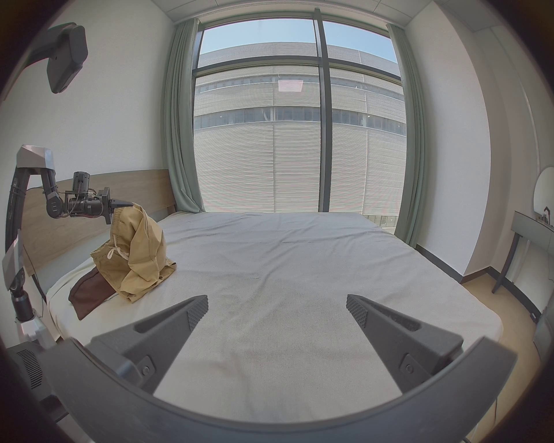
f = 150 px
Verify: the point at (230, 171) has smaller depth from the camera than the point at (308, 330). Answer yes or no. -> no
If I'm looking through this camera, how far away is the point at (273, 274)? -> 0.547 m
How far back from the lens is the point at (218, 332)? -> 0.312 m
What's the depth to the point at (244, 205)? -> 1.571 m
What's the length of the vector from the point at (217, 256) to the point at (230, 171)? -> 1.068 m
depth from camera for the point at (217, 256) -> 0.669 m
